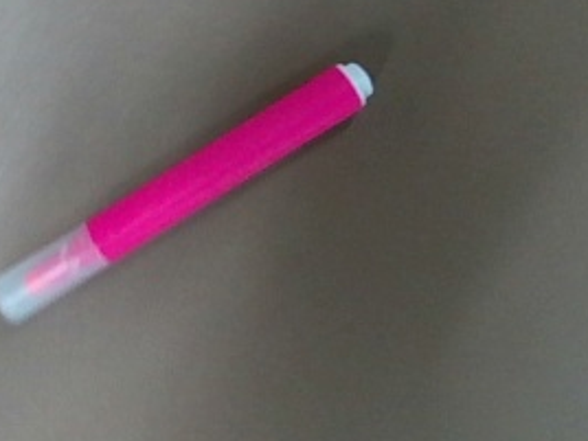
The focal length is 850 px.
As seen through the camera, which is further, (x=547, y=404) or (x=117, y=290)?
(x=547, y=404)

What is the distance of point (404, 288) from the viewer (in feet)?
0.910

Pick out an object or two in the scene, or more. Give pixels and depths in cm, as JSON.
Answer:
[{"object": "pink marker", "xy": [185, 191], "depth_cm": 24.5}]

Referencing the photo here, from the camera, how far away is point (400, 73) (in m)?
0.257

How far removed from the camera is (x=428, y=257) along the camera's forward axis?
27.6cm

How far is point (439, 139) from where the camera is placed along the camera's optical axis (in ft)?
0.871

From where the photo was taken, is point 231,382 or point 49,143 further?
point 231,382

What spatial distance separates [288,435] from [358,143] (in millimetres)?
98

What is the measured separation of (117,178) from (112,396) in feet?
0.231

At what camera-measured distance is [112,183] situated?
0.813 feet

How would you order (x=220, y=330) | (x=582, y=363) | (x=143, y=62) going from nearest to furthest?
(x=143, y=62)
(x=220, y=330)
(x=582, y=363)

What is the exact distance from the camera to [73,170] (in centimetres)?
24.4

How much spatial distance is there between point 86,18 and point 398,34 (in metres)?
0.091

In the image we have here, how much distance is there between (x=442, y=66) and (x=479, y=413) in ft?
0.385

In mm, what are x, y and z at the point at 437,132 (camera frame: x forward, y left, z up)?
(265, -43, 27)

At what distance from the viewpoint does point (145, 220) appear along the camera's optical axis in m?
0.246

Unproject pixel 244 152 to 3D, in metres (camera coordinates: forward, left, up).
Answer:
(0.246, 0.015, 0.020)

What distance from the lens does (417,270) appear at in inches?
10.88
